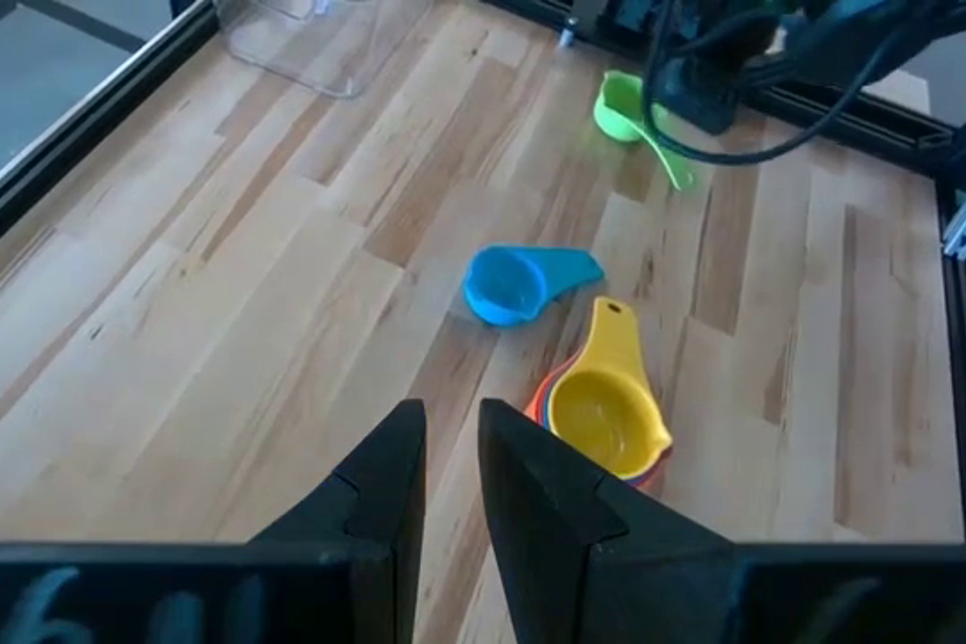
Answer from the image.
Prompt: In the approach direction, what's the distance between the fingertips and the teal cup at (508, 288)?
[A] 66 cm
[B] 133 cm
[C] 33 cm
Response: C

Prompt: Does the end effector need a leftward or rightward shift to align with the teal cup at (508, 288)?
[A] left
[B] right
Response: B

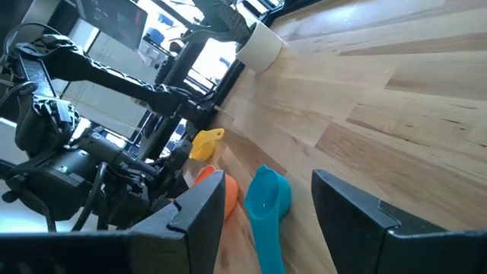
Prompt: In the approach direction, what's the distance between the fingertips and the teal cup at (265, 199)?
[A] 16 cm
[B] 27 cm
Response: A

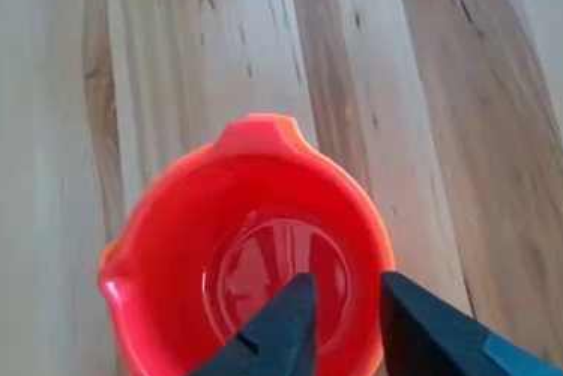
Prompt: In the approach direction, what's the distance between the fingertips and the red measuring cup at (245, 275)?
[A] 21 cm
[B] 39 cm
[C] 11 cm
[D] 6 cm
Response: D

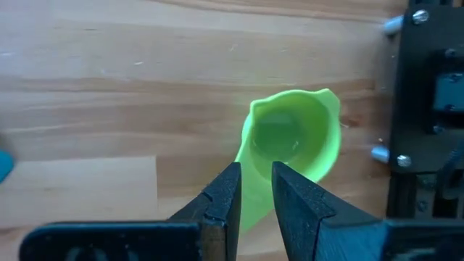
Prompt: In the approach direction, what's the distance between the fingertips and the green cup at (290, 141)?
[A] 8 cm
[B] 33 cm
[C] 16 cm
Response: A

